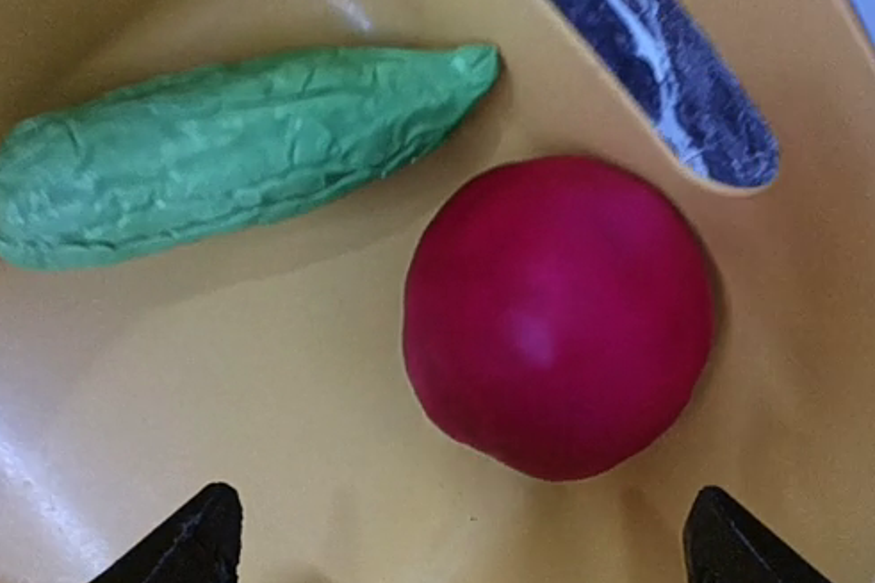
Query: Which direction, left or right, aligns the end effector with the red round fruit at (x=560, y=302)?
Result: Going by the photo, right.
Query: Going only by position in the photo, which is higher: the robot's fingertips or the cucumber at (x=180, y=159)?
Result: In the photo, the cucumber at (x=180, y=159) appears higher than the robot's fingertips.
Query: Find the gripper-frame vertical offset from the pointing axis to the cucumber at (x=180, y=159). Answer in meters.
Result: It's 0.046 m up.
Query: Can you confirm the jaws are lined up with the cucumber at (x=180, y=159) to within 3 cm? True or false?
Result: False
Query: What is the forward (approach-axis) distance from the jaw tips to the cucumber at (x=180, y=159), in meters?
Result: About 0.051 m, forward only.
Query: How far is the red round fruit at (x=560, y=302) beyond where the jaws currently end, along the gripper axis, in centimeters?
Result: Roughly 4.4 cm.
